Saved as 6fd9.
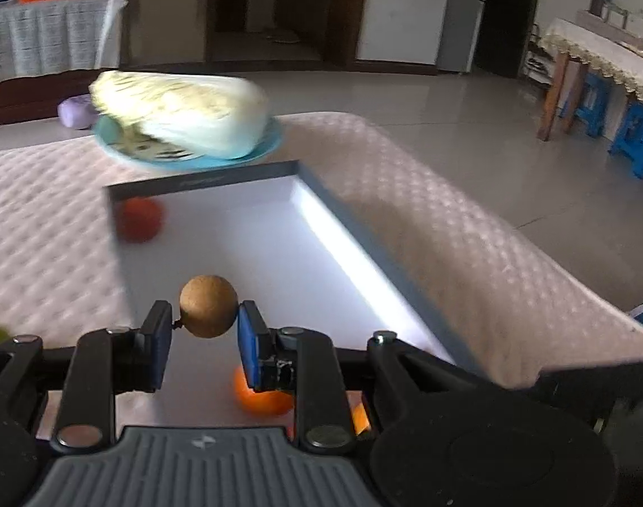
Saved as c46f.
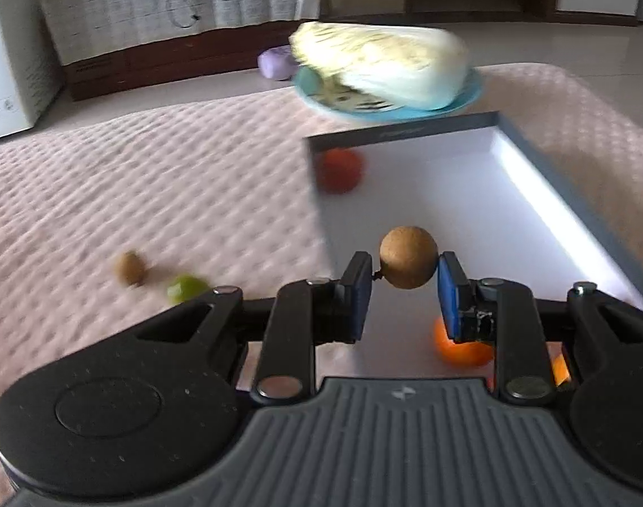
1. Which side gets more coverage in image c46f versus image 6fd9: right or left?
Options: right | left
left
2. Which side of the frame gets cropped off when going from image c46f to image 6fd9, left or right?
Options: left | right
left
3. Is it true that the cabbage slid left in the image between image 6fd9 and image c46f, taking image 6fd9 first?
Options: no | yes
no
